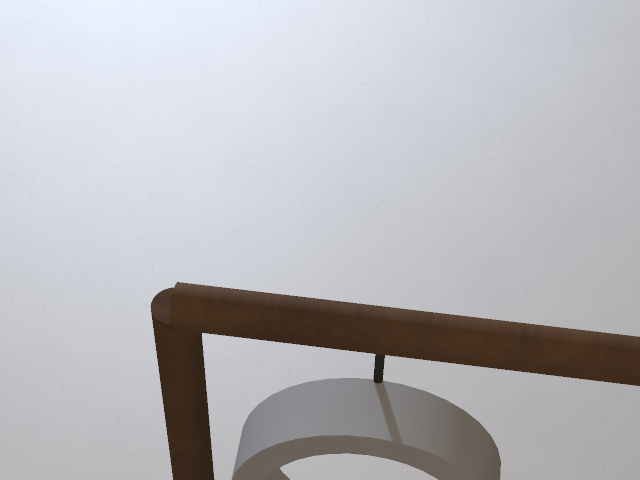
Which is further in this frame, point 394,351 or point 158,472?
point 158,472

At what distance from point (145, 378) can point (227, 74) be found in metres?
0.367

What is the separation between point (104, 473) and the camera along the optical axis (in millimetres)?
920

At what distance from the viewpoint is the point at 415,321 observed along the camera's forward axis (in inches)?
16.17

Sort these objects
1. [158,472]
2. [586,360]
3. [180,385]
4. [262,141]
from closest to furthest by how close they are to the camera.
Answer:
1. [586,360]
2. [180,385]
3. [158,472]
4. [262,141]

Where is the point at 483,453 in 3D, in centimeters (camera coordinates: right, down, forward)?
(5.7, 7.5, 44.4)

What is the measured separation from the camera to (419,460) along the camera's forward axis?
1.405ft

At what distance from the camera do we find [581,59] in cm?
124.8

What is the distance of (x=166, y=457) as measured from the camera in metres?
0.930

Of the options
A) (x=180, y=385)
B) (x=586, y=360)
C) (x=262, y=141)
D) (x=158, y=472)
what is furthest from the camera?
(x=262, y=141)

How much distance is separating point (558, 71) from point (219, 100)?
332 millimetres

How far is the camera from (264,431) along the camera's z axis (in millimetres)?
443

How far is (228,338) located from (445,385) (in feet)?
0.577

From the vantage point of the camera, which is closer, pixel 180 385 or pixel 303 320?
pixel 303 320

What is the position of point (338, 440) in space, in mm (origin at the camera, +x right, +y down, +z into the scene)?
(6, 68, 426)

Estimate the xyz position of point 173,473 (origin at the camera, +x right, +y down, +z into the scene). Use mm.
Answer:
(-57, 91, 493)

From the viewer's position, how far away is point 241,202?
1108mm

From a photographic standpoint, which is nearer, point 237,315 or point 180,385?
point 237,315

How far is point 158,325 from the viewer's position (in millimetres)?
422

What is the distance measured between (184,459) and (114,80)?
788 millimetres

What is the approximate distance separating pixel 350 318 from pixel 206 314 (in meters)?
0.047

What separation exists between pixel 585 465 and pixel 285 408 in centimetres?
54.1

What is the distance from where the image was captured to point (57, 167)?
44.63 inches
